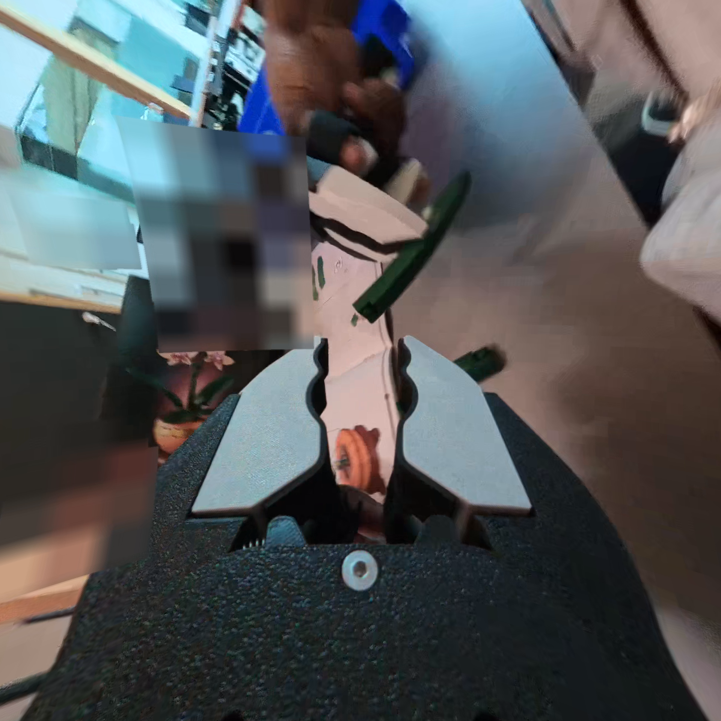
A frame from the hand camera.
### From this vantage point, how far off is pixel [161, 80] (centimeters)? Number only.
425.5

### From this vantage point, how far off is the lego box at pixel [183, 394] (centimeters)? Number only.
33.4

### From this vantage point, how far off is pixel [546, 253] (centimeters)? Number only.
16.8

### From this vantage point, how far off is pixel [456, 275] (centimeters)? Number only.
21.5

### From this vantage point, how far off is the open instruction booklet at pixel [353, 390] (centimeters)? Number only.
28.7

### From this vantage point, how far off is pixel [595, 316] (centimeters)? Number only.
14.5

